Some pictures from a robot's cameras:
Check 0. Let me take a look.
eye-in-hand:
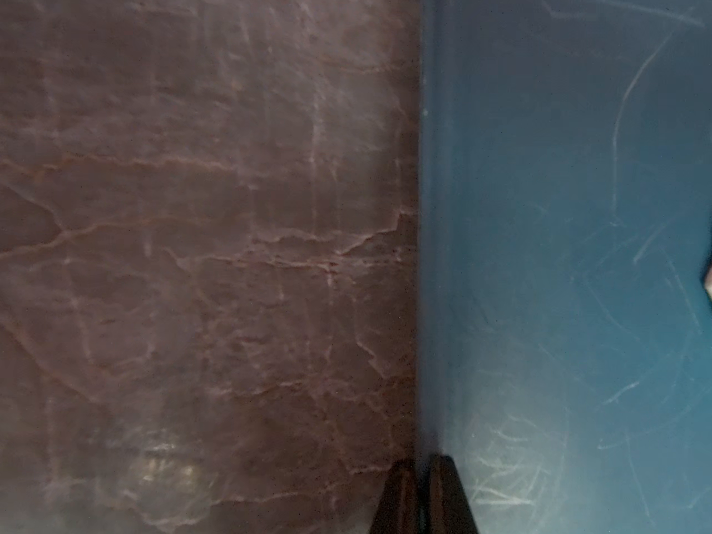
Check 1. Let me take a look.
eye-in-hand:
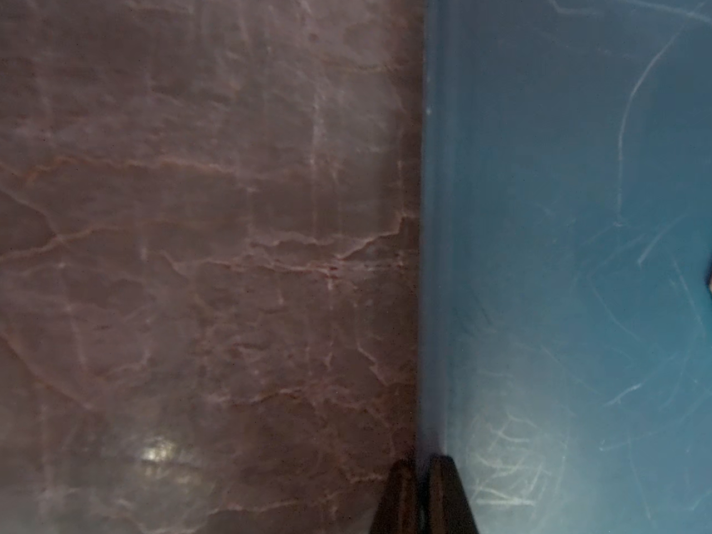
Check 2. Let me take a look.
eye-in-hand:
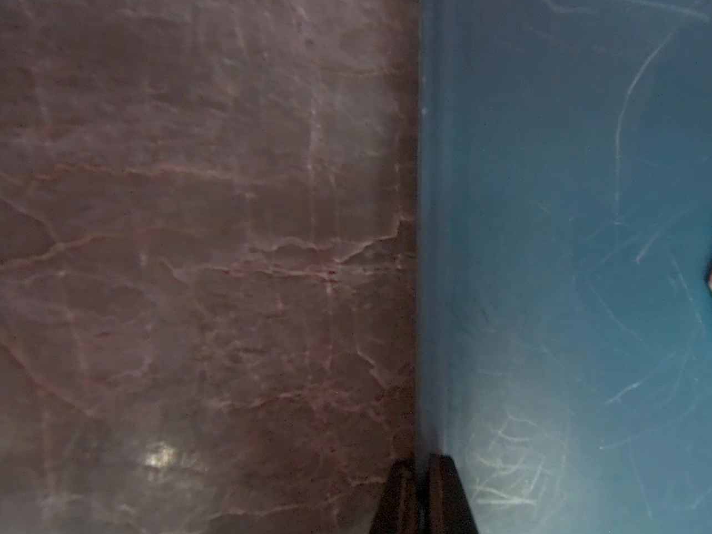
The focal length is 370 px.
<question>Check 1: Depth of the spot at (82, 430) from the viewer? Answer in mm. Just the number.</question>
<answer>98</answer>
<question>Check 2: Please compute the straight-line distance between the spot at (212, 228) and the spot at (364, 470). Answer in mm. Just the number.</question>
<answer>69</answer>
